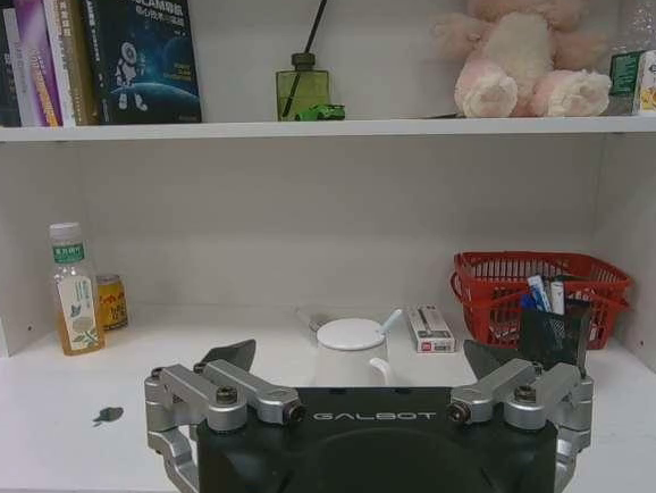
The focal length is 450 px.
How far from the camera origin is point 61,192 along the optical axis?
0.82m

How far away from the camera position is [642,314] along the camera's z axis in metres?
0.64

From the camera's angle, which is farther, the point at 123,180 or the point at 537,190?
the point at 123,180

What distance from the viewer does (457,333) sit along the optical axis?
75.2 centimetres

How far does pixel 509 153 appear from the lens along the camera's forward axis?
779 mm

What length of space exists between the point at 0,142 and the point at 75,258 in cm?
20.7

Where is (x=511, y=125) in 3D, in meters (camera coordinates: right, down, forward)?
(0.225, -0.149, 0.543)

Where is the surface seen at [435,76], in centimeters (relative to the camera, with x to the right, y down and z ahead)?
(18.4, -29.1, 76.1)

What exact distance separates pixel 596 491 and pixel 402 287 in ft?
1.58

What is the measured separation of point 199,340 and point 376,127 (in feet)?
1.49

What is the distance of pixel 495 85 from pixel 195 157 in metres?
0.54

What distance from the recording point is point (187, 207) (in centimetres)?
86.6

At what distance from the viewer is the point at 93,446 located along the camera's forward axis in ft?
1.57

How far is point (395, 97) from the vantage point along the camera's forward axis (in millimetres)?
777

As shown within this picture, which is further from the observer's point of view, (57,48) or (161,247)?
(161,247)

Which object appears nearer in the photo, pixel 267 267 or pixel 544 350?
pixel 544 350

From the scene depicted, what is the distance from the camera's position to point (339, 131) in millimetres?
567
